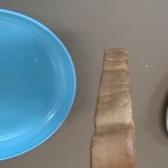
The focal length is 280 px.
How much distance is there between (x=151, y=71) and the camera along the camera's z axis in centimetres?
45.3

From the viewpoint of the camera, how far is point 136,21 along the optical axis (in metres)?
0.406

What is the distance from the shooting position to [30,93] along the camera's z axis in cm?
38.6

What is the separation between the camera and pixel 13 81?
37.2cm

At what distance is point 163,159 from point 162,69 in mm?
207

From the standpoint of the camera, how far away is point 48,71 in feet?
1.240

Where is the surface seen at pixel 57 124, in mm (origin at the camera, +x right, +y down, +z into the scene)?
(-35, 56, 398)

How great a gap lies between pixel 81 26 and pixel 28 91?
0.112m

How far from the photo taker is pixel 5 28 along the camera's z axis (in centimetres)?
33.9

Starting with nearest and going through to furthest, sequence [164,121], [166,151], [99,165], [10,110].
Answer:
[99,165] < [10,110] < [164,121] < [166,151]

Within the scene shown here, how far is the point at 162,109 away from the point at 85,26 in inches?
8.70

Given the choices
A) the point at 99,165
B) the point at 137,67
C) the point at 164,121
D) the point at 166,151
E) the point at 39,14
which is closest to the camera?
the point at 99,165

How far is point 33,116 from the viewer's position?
1.309 feet

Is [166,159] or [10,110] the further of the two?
[166,159]

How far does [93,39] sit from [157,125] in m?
0.221

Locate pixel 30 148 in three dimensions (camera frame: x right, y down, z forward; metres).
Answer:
(-0.071, 0.088, 0.396)

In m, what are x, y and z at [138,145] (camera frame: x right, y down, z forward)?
(0.102, 0.115, 0.511)

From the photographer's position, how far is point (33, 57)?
0.366 meters

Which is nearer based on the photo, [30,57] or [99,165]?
[99,165]

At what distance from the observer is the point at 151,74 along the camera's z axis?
1.490 feet

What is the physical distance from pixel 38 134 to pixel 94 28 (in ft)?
0.547

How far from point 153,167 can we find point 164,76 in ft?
0.670
